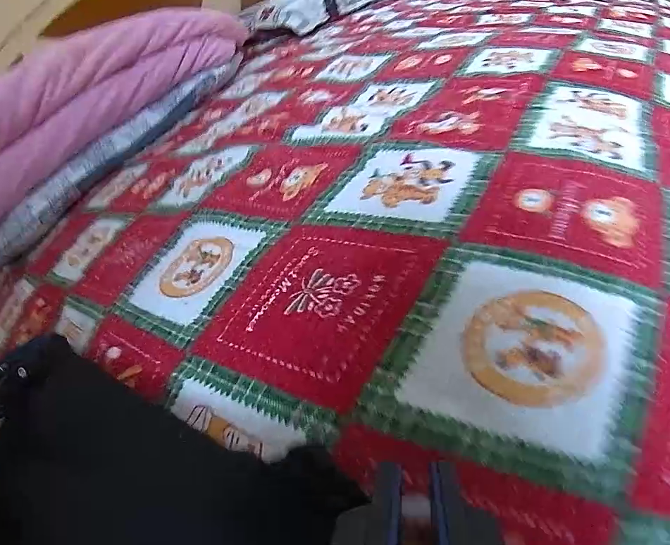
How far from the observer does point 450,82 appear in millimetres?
371

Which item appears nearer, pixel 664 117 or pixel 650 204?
pixel 650 204

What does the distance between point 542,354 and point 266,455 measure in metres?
0.107

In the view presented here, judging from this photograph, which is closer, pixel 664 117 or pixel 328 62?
pixel 664 117

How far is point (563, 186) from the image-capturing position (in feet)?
0.673

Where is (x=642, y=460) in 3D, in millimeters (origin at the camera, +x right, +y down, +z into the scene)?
(94, 55, 99)

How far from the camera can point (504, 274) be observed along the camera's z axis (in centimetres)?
16.9

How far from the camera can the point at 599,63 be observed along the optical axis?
344 millimetres

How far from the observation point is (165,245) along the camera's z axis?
0.293 meters

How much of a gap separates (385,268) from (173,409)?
0.378ft

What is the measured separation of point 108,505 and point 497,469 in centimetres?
14.8

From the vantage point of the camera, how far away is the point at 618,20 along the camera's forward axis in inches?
19.48

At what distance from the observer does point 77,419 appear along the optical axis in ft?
0.578

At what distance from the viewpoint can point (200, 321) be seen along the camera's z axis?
0.710 ft

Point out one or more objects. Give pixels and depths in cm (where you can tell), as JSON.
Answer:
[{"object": "pants", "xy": [124, 496], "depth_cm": 13.9}, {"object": "grey pillow", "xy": [75, 193], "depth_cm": 51.1}, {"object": "folded pink quilt", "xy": [75, 108]}]

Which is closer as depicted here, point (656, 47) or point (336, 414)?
point (336, 414)

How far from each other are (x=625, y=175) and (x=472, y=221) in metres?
0.104

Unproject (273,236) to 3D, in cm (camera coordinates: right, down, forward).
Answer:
(-3.6, -2.1, 25.0)
